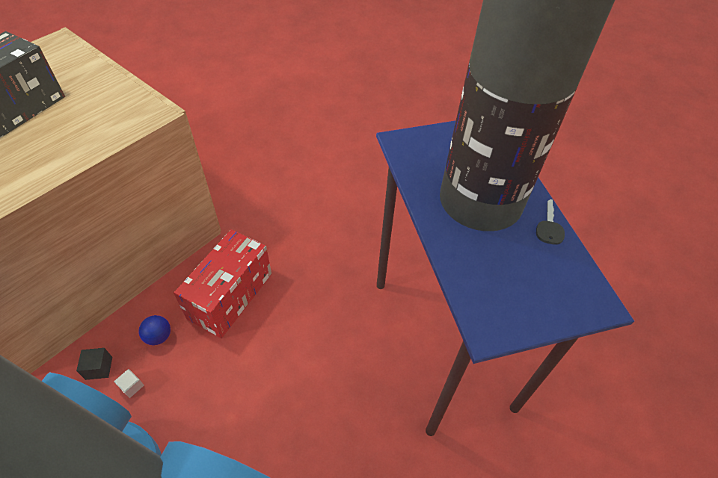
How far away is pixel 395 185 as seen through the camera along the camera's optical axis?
2.038 ft

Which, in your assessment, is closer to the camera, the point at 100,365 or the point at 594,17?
the point at 594,17

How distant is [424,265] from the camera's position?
0.840 meters

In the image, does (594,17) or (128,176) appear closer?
(594,17)

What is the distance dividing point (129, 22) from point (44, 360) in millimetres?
913

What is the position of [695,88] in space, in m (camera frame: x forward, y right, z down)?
(1.165, 0.774, -0.347)

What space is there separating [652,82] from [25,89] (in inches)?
48.73

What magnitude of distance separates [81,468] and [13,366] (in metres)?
0.087

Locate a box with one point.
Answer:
[224, 283]

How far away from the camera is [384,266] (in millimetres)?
758

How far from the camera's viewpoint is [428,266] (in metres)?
0.839

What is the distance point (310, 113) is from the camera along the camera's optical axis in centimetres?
107.2

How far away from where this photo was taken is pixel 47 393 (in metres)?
0.313

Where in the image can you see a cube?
(94,364)

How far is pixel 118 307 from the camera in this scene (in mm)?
772

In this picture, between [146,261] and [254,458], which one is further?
[146,261]

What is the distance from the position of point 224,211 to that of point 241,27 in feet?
2.010

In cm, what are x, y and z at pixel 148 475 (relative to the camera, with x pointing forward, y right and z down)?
(30.1, -12.5, 14.1)

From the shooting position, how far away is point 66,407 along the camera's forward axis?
312 mm
